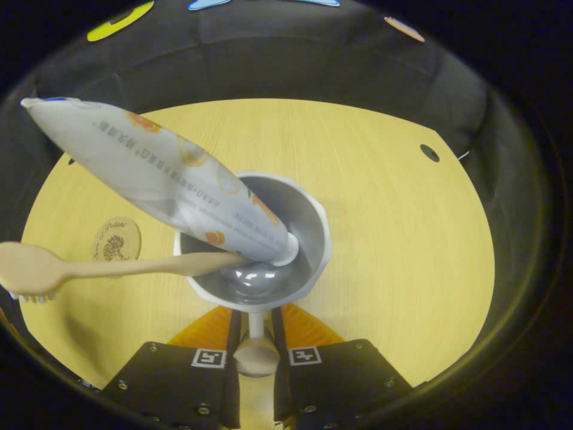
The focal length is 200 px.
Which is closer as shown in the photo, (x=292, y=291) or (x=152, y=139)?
(x=152, y=139)

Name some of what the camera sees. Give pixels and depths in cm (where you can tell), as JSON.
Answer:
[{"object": "toothbrush", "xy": [110, 269]}, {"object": "round coaster", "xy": [116, 239], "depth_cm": 17.3}, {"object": "toothpaste", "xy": [157, 174], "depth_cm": 5.0}, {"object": "grey cup", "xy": [311, 239], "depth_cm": 11.5}]

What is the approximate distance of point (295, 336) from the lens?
82 millimetres

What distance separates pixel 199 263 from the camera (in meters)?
0.079

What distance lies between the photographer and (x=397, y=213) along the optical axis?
23.1 cm

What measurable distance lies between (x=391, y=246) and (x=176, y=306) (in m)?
0.253

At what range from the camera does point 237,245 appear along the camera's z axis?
92 mm

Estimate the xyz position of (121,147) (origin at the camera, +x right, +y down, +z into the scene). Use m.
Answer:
(-0.044, -0.022, 0.035)

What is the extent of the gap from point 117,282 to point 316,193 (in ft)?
0.910

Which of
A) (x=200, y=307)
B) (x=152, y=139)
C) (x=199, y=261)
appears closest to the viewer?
(x=152, y=139)

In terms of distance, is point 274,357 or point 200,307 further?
point 200,307

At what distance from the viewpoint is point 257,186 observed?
118 mm

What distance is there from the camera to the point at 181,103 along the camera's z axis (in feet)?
1.375

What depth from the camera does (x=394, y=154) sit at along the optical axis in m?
0.290

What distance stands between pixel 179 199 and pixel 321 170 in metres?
0.216

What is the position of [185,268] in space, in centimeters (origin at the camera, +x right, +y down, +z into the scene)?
(-4.3, 2.6, 7.2)

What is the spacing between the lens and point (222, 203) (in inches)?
2.98

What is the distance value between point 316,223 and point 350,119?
0.336 m
